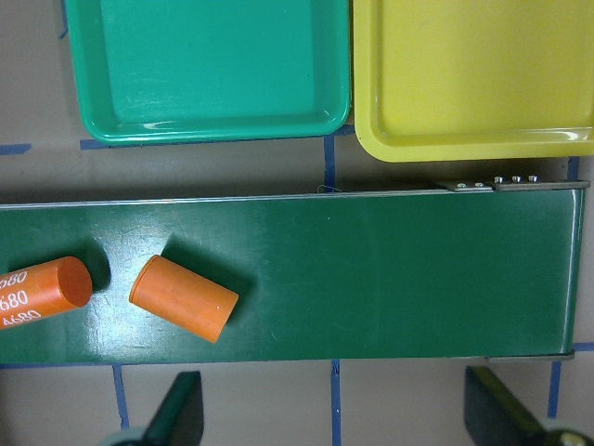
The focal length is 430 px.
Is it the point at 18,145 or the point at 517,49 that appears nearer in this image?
the point at 517,49

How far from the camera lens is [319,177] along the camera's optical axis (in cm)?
43.1

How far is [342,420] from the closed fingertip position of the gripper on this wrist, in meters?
0.37

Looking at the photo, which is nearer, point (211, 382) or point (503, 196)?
point (503, 196)

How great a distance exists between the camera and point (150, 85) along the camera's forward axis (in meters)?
0.42

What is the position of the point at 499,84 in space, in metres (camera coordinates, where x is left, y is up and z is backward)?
(-0.189, 0.131, -0.405)

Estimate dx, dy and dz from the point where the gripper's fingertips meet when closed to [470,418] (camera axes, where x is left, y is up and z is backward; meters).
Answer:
(-0.044, -0.006, 0.019)

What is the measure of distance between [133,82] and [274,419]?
38.9cm

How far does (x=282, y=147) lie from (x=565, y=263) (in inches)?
10.83

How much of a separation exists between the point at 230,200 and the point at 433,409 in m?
0.33

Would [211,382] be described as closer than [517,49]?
No

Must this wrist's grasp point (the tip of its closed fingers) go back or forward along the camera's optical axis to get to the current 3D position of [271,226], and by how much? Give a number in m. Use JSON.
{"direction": "forward", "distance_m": 0.214}

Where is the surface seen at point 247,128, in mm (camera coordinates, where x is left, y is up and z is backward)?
(48, 88, -402)

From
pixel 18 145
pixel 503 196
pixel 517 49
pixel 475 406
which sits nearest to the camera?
pixel 475 406

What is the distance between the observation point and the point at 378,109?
1.337 feet

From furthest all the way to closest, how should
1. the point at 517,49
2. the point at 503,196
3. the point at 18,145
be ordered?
the point at 18,145
the point at 517,49
the point at 503,196

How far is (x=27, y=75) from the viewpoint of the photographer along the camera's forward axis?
42.3 centimetres

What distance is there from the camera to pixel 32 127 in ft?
1.42

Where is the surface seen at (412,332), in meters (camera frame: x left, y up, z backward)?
(-0.102, -0.098, -0.388)

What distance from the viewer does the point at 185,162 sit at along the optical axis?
17.10 inches

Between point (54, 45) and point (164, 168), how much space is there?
0.16 m

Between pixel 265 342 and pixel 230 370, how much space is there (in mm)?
108

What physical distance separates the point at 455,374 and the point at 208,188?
0.33 metres

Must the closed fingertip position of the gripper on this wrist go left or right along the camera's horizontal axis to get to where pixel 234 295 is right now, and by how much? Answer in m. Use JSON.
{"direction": "left", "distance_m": 0.068}

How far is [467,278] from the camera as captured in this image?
37.7cm

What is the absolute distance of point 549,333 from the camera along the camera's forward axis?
1.258ft

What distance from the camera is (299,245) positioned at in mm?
377
